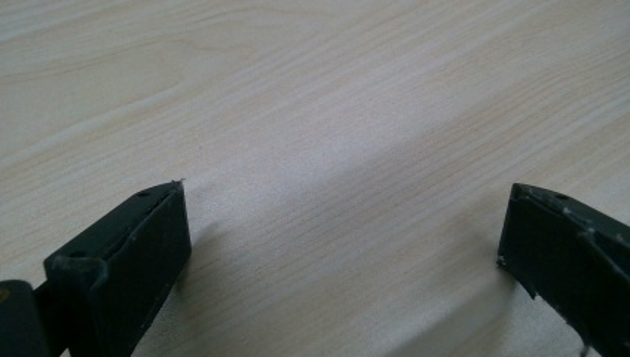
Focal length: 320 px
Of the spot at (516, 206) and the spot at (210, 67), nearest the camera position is the spot at (516, 206).
